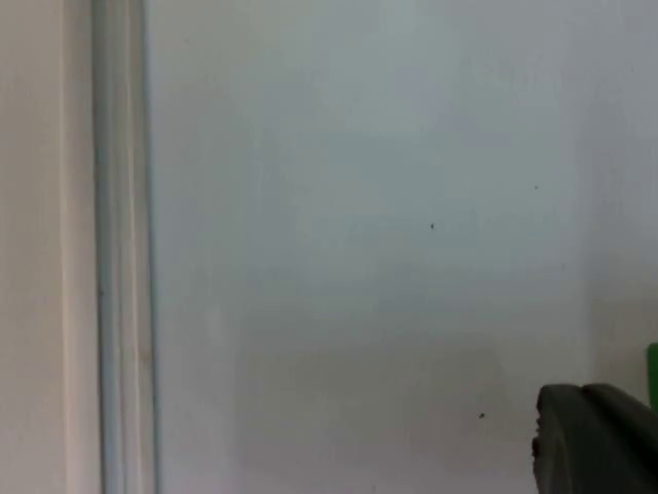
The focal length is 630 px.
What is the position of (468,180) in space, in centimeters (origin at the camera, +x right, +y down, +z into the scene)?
(3.3, -1.9, 15.5)

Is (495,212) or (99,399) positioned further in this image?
(495,212)

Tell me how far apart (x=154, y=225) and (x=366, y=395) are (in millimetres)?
61

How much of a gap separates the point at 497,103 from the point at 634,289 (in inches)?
2.28

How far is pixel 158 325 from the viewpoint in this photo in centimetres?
13.7

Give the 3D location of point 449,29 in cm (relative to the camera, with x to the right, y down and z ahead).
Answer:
(2.9, -5.7, 15.9)

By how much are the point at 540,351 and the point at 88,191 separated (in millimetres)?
110

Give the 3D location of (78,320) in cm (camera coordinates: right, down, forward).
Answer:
(-5.4, 1.3, 13.5)

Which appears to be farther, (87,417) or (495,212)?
(495,212)

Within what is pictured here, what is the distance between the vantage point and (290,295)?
5.62 inches

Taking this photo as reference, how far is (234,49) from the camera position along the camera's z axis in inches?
5.83

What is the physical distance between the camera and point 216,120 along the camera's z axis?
0.476 ft

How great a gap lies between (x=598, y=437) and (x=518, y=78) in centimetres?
9.8

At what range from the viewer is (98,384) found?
5.25 inches

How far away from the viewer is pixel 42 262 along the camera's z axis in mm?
135

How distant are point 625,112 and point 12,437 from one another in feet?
0.536

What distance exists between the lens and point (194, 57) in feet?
0.480

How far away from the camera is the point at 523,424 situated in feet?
0.490

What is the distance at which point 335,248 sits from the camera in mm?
146

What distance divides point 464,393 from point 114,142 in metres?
0.098
